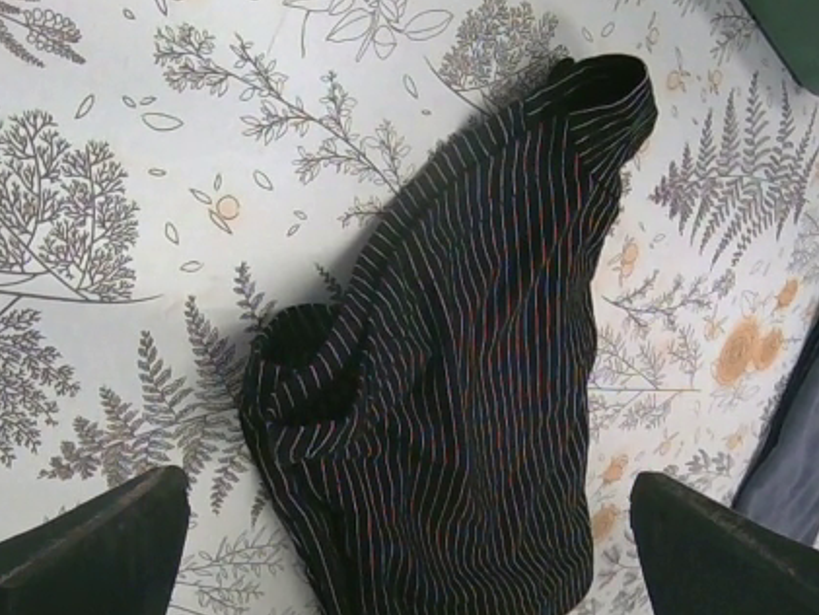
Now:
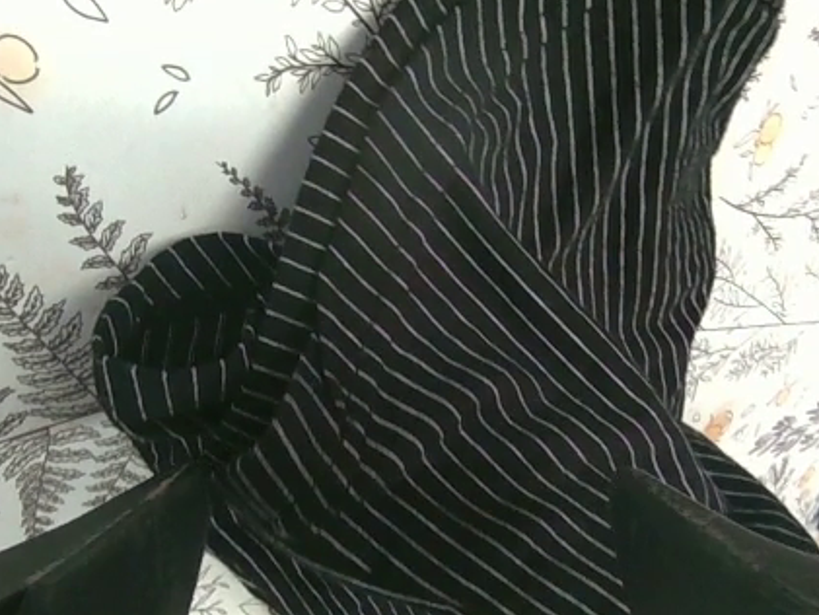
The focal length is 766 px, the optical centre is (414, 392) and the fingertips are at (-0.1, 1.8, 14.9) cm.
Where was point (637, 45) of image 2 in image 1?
[541, 215]
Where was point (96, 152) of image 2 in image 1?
[257, 255]
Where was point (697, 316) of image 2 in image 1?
[592, 380]
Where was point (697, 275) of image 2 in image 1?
[586, 356]
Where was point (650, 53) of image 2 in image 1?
[549, 219]
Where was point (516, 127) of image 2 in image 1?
[477, 255]
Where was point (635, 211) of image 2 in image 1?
[543, 309]
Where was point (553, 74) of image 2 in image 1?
[496, 228]
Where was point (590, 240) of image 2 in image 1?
[516, 325]
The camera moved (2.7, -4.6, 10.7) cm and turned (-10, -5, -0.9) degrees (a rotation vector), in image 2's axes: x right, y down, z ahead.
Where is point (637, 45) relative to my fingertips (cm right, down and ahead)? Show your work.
Match in image 1: (541, 215)
Lens distortion: too large to triangulate
Depth: about 16.2 cm
Right of the camera = (x - centre x) * depth / focal length = (637 - 414) * 16.2 / 766 = 4.7 cm
Down from the camera = (y - centre y) * depth / focal length = (45 - 392) * 16.2 / 766 = -7.3 cm
Offset = (right, down, depth) - fingertips = (4.7, -7.3, 16.2) - (-0.1, 1.8, 14.9) = (4.8, -9.1, 1.3) cm
Between the fingers? no
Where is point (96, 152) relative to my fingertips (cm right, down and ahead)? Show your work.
Match in image 1: (257, 255)
Lens distortion: small
Corrected for the turn = (257, 255) rotated by (10, 5, 0.9) degrees = (323, 112)
Parallax in x = 323 - 96 = 227 px
Pixels from centre = 323 - 414 = -91 px
Depth = (focal length * move right - pixels from centre * move ahead) / parallax = (766 * 2.7 - (-91) * 10.7) / 227 = (2068.2 - (-973.7)) / 227 = 3041.9 / 227 = 13.4 cm
Right of the camera = (x - centre x) * depth / focal length = (96 - 414) * 13.4 / 766 = -5.6 cm
Down from the camera = (y - centre y) * depth / focal length = (152 - 392) * 13.4 / 766 = -4.2 cm
Offset = (right, down, depth) - fingertips = (-5.6, -4.2, 13.4) - (-0.1, 1.8, 14.9) = (-5.5, -6.0, -1.5) cm
Between the fingers? no
